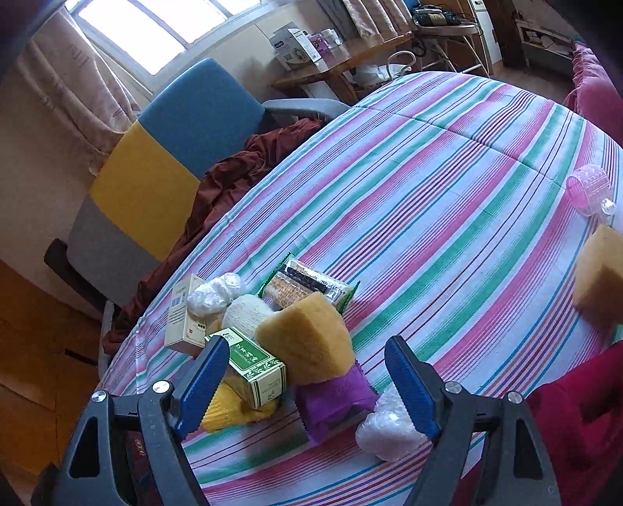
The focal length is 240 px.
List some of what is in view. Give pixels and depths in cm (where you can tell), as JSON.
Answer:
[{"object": "striped tablecloth", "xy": [448, 186], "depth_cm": 20.9}, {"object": "pink roller", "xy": [588, 188]}, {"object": "tan sponge", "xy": [308, 339], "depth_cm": 14.5}, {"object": "green box", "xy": [253, 362], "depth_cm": 15.6}, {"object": "purple cloth", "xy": [335, 401], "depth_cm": 14.4}]

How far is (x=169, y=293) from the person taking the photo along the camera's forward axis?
0.419m

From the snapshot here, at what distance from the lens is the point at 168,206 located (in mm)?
807

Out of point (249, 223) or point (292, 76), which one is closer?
point (249, 223)

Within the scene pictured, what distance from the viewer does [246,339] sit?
178mm

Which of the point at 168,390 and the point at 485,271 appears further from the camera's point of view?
the point at 485,271

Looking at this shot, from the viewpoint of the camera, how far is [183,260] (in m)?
0.456

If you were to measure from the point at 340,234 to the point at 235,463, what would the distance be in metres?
0.278

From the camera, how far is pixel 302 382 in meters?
0.154

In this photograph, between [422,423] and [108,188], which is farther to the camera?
[108,188]

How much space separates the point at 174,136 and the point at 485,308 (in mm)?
989

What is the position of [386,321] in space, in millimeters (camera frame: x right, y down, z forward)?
(66, 42, 186)

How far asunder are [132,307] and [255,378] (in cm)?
61.6

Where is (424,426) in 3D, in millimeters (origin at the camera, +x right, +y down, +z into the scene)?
(41, 54, 62)

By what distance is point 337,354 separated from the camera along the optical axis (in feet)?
0.461

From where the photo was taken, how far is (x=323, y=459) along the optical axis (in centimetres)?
15.0

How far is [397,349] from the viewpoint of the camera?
9.9cm

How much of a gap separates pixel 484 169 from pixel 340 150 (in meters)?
0.217
